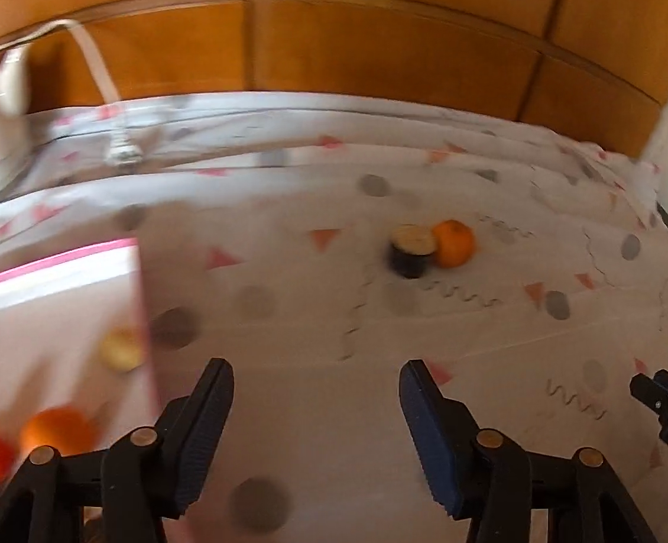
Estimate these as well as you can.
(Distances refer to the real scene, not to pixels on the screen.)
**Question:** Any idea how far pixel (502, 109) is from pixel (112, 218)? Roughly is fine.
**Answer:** In the real scene, pixel (502, 109) and pixel (112, 218) are separated by 51 centimeters, point to point.

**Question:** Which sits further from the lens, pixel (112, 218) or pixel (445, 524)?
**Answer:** Comparing pixel (112, 218) and pixel (445, 524), the more distant object is pixel (112, 218).

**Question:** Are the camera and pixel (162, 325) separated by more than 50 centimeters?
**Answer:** no

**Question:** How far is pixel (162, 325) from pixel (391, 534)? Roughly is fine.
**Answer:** Pixel (162, 325) and pixel (391, 534) are 18 centimeters apart.

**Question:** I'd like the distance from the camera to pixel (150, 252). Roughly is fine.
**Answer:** From where the picture was taken, pixel (150, 252) is about 25 centimeters away.

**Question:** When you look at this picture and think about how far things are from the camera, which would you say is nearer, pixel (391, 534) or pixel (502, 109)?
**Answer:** Out of pixel (391, 534) and pixel (502, 109), closest to the camera is pixel (391, 534).

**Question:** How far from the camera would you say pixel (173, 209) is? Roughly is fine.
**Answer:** In camera coordinates, pixel (173, 209) has a depth of 28 centimeters.

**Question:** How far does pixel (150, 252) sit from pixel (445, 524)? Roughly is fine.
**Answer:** Between pixel (445, 524) and pixel (150, 252), the distance is 27 centimeters.

